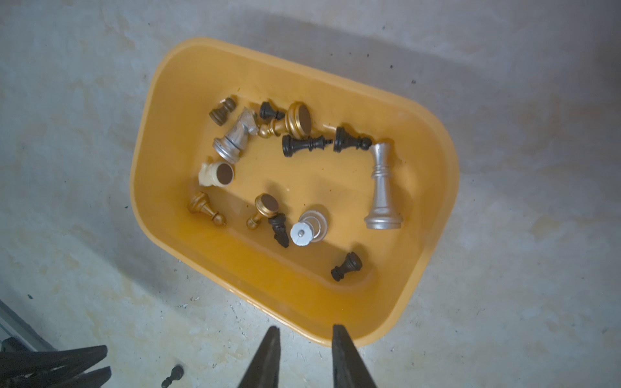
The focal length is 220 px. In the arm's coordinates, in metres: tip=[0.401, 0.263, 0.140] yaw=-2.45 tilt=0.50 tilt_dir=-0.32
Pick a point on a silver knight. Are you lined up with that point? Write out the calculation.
Silver knight: pixel (235, 135)
Where the gripper would land: (343, 253)
Error right in the picture ~ -0.102 m
Error up in the picture ~ 0.105 m
Picture right, in the arm's axes = (cos(yaw), sin(yaw)) = (cos(-2.45), sin(-2.45)) = (-0.770, -0.638)
Picture up, in the arm's axes = (-sin(yaw), cos(yaw)) = (0.638, -0.770)
Move = error right * picture right + error up * picture up = -0.102 * (-0.770, -0.638) + 0.105 * (0.638, -0.770) = (0.146, -0.016) m
New position = tip + move = (0.401, 0.263) + (0.146, -0.016) = (0.547, 0.247) m
Distance to move = sqrt(0.146**2 + (-0.016)**2) = 0.147 m
Lined up (within 0.02 m)? 0.147 >= 0.02, so no
